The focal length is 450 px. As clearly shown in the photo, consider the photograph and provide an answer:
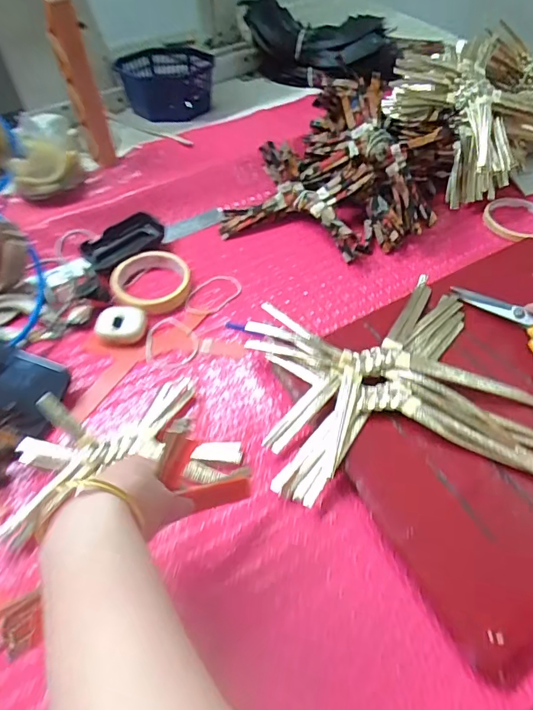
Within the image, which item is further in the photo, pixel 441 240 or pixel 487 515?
pixel 441 240

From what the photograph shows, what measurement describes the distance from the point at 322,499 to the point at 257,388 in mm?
134

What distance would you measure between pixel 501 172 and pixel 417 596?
1.745ft

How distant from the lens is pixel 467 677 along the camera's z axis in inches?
12.77

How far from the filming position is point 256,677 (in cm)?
33.1

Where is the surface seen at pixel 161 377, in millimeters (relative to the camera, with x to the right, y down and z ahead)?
(-113, 24, 486)

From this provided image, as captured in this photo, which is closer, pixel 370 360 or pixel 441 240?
pixel 370 360

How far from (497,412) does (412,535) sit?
14.6cm

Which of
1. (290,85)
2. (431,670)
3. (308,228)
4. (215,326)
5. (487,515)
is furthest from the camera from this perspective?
(290,85)

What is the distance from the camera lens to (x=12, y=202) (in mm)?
616

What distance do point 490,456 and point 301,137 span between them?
0.534m

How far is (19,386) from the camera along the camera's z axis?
455mm

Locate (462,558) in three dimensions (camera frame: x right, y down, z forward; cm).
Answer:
(15.9, 16.5, 36.6)

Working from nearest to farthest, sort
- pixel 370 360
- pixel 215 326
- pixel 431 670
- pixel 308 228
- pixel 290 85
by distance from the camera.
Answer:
pixel 431 670 < pixel 370 360 < pixel 215 326 < pixel 308 228 < pixel 290 85

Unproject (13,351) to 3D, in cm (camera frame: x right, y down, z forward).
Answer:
(-26.7, -0.3, 47.7)

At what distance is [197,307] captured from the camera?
1.783 feet

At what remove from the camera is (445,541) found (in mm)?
374

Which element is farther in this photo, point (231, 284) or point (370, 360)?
point (231, 284)

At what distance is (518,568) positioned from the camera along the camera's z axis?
356mm

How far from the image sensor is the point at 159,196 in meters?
0.635

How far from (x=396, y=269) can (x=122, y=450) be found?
0.400 m

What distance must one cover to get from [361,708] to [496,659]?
0.340ft

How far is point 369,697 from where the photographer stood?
1.064ft
